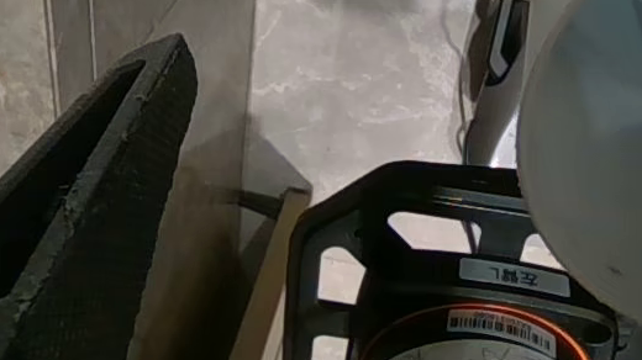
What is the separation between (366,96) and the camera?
1.316 metres

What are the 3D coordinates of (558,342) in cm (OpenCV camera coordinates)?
(8.5, 5.8, 28.2)

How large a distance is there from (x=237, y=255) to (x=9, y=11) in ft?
3.305

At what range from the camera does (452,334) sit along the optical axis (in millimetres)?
277

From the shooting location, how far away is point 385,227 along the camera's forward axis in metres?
0.295

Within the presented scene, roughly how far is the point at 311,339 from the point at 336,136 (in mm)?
1049

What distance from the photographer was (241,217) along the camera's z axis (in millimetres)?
1513

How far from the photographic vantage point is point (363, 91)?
131.0cm

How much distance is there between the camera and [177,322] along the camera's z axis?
1190 millimetres

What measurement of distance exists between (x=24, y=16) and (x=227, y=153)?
747mm

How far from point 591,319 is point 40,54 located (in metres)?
0.436

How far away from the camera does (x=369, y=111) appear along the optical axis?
4.372ft

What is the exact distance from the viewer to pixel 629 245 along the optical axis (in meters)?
0.124

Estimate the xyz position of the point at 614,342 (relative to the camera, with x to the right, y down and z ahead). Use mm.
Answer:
(108, 60, 290)

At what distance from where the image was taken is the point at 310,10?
123.5 cm

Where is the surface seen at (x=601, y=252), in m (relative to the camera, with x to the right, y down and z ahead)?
(0.043, 0.011, 0.120)

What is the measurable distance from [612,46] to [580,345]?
0.153 metres

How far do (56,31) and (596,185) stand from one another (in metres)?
0.507
